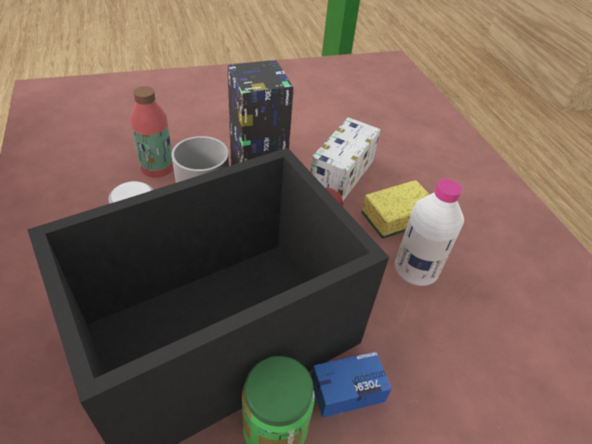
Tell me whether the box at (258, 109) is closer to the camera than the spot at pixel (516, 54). Yes
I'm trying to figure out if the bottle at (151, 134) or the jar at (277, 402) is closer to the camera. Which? The jar
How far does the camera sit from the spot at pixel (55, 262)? Approximately 44.7cm
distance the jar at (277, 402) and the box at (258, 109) Approximately 36.1cm
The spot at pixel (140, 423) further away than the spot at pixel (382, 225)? No
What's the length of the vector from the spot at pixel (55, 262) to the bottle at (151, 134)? Approximately 32.7cm
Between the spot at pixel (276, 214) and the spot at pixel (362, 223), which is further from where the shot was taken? The spot at pixel (362, 223)
